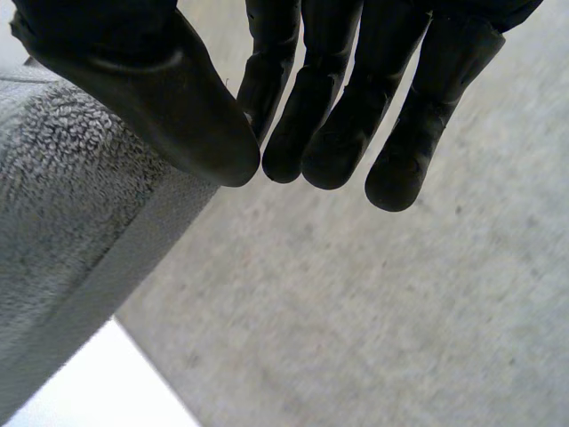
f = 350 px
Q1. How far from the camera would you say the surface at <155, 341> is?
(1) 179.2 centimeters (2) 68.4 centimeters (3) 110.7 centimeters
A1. 2

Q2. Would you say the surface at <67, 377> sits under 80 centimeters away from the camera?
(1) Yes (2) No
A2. 1

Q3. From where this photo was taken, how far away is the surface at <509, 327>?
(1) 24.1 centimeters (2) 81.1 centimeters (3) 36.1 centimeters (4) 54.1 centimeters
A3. 4

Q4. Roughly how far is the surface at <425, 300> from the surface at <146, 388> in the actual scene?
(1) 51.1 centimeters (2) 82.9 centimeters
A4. 1

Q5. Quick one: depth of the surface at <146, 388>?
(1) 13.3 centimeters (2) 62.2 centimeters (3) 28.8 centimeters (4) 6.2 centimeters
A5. 2

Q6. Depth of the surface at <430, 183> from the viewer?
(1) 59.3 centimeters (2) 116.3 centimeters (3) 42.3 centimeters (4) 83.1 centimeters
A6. 1

